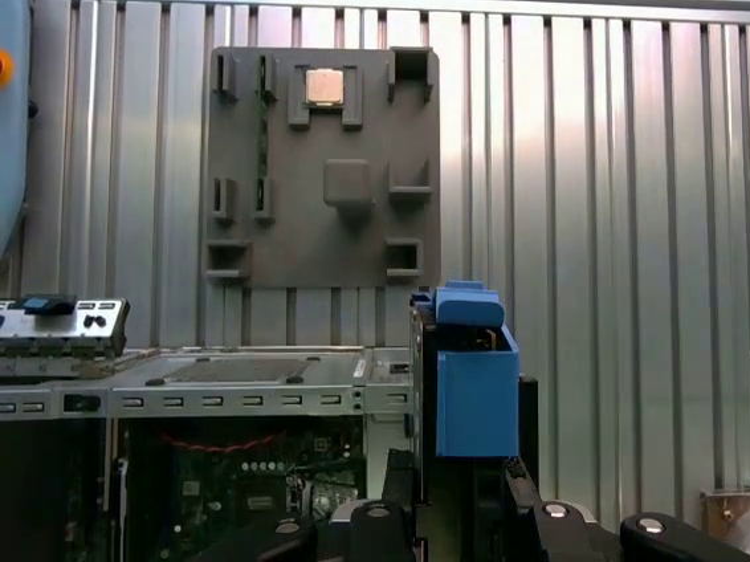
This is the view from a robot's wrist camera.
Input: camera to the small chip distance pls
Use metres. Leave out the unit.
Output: 0.459
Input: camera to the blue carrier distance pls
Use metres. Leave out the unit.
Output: 0.128
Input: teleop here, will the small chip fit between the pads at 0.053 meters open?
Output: Yes.
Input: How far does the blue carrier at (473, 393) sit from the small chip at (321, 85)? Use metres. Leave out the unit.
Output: 0.390
